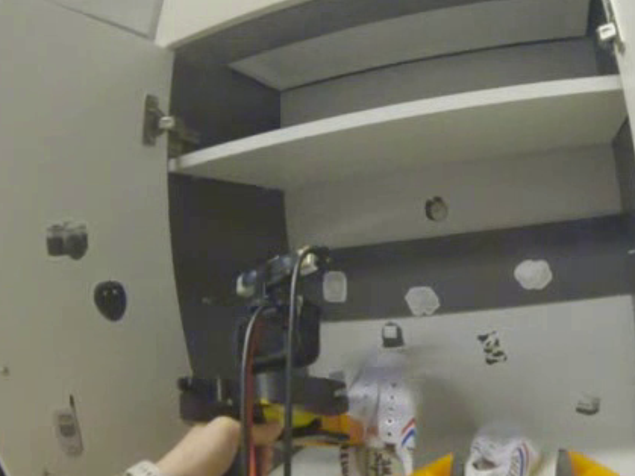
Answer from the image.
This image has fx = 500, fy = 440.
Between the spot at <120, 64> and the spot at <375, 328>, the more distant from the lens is the spot at <375, 328>.
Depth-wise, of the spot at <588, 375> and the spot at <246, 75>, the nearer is the spot at <588, 375>.
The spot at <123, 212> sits 47.4 centimeters from the camera.
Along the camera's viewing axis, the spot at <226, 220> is 64.4 centimeters out.
